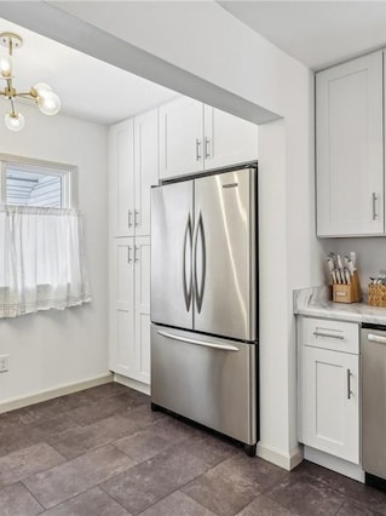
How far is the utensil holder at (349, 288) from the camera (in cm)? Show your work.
Endpoints: (355, 271), (354, 303)
Physical size ≈ 20.5 cm
Apparent size = √((355 - 354)² + (303 - 271)²) = 32 px
Focal length ≈ 420 px
Distance = focal length · physical size / apparent size = 420 · 20.5 / 32 = 269.1 cm
